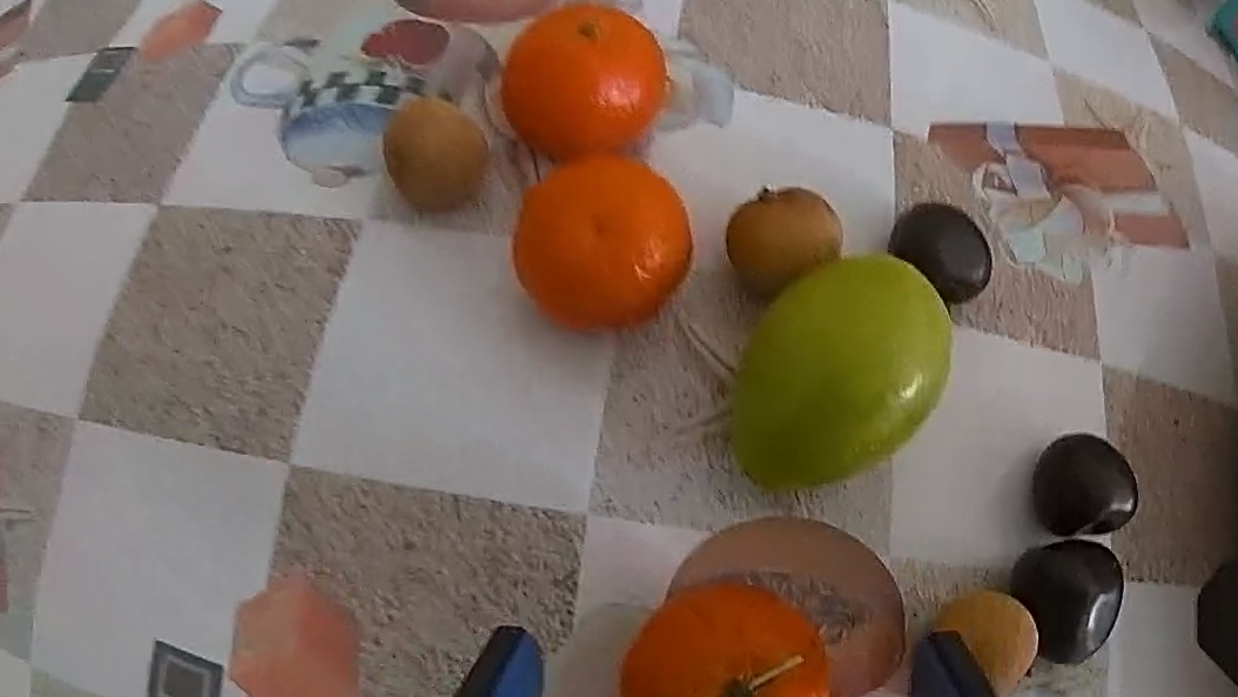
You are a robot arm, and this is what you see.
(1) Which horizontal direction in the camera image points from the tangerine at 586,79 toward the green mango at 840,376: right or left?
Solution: Right
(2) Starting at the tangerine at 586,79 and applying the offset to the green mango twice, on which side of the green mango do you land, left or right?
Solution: Right
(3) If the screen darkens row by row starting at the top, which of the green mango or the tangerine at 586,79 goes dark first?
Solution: The tangerine
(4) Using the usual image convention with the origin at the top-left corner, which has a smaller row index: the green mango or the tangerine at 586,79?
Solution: The tangerine
